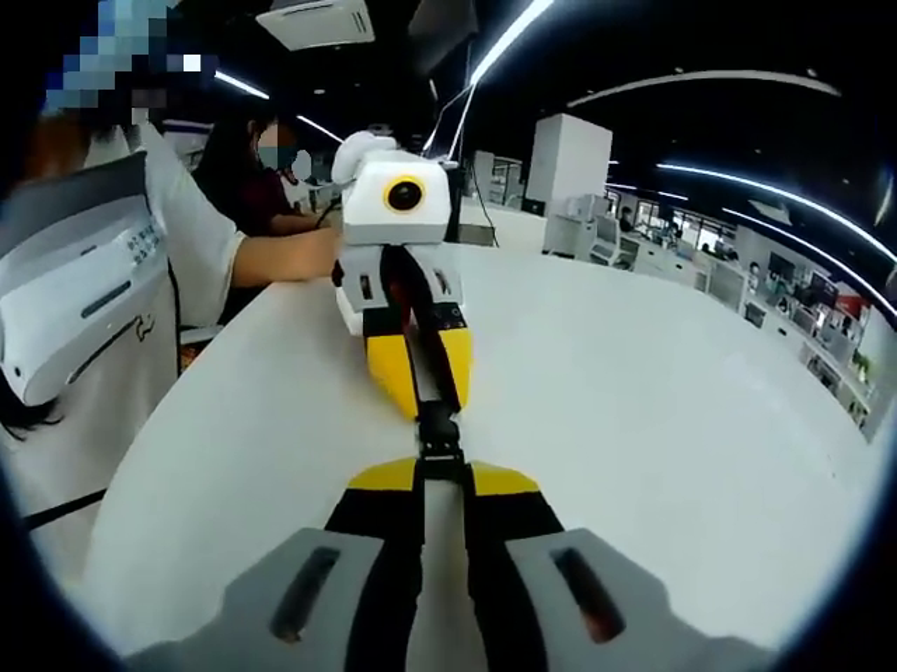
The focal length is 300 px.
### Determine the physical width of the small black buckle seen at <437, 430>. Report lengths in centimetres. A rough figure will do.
2 centimeters

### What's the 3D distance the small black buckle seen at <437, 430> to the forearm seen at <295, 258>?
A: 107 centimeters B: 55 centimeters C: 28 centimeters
C

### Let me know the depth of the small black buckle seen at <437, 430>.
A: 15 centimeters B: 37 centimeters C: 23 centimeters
A

